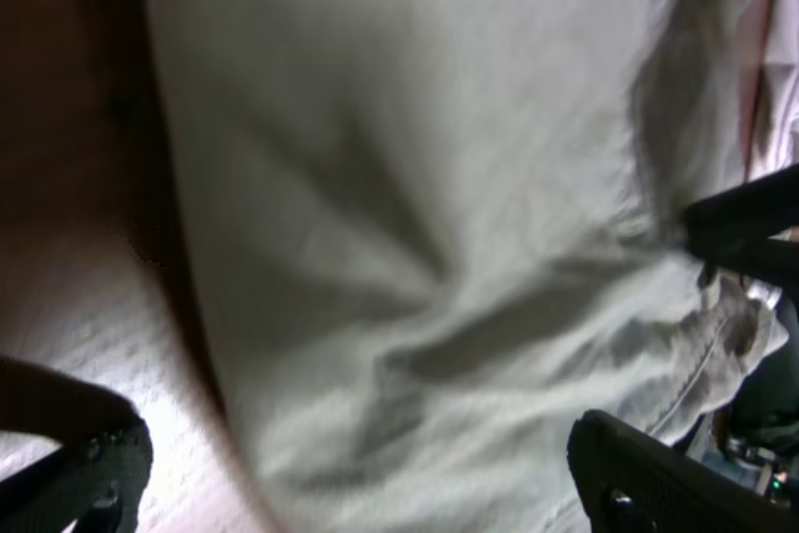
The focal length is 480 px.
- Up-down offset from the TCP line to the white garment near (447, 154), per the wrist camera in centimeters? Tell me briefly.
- Should be 4cm up.
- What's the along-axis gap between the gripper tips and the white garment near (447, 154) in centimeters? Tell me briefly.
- About 7cm, forward only.
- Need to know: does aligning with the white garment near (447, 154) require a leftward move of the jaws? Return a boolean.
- False
